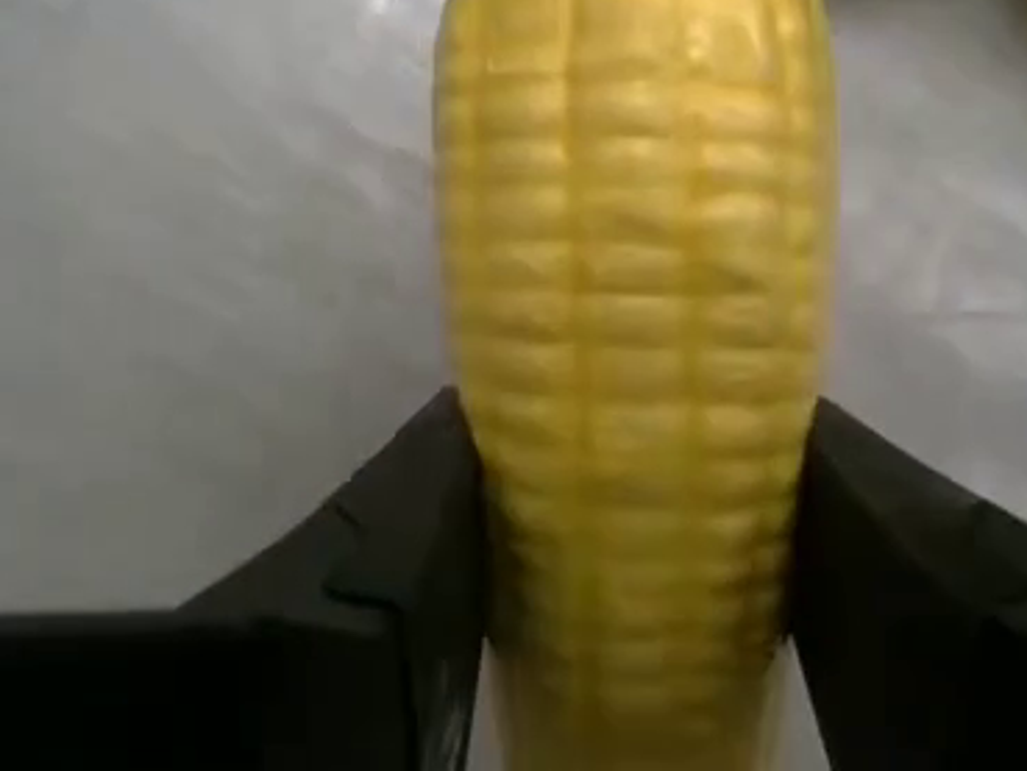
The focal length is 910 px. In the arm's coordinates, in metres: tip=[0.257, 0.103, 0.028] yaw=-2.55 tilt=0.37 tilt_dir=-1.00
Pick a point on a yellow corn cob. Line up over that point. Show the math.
Yellow corn cob: at (633, 187)
Where the gripper would land: (620, 428)
Error right in the picture ≈ -0.002 m
Error up in the picture ≈ 0.026 m
Picture right, in the arm's axes = (cos(yaw), sin(yaw)) = (cos(-2.55), sin(-2.55)) = (-0.830, -0.558)
Picture up, in the arm's axes = (-sin(yaw), cos(yaw)) = (0.558, -0.830)
Move = error right × picture right + error up × picture up = -0.002 × (-0.830, -0.558) + 0.026 × (0.558, -0.830) = (0.016, -0.020) m
New position = tip + move = (0.257, 0.103) + (0.016, -0.020) = (0.273, 0.083) m
Length of the move = √(0.016² + (-0.020)²) = 0.026 m
Lined up to begin with (within 0.02 m)? 0.026 ≥ 0.02, so no
